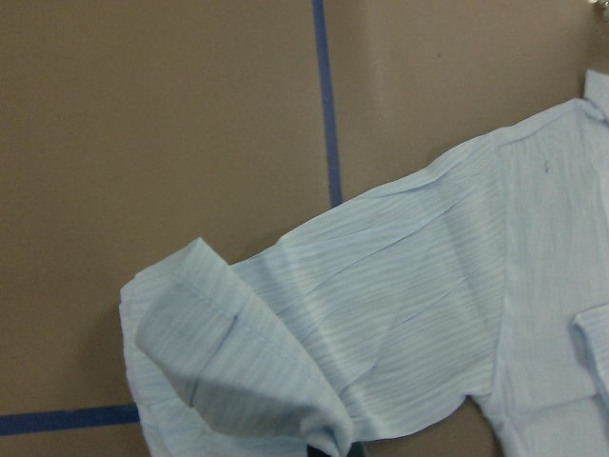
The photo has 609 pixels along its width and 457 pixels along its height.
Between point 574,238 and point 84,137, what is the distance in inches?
16.03

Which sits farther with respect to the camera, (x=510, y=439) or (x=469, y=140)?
(x=469, y=140)

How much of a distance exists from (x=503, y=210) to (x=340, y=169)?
0.499 ft

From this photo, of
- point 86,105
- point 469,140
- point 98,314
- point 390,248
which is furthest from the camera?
point 469,140

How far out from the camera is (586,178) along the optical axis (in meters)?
0.429

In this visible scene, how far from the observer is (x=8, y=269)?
24.9 cm

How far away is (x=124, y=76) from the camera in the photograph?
309mm

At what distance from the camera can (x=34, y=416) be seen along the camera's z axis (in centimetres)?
23.2

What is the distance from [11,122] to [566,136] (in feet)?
1.554

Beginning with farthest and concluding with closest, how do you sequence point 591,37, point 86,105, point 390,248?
point 591,37
point 390,248
point 86,105

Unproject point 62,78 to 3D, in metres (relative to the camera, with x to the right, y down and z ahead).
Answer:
(-0.162, -0.102, 0.295)

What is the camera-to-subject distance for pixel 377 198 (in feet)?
1.127

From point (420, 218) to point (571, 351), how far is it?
16.3 centimetres

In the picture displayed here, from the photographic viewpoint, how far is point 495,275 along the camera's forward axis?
1.169 feet

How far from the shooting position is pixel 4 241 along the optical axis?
0.253 m

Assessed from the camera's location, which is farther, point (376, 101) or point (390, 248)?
point (376, 101)

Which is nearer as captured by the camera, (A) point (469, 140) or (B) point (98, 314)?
(B) point (98, 314)

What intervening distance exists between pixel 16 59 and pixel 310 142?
0.674 ft

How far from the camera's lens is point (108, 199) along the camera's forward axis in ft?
0.917

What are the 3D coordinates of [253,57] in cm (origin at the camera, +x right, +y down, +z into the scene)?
(-4.0, -13.7, 34.9)

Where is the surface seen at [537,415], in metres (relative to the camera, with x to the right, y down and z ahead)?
(0.172, 0.136, 0.326)

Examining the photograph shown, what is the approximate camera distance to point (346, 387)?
28.6 cm

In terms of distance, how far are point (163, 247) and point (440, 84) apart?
28.7 cm
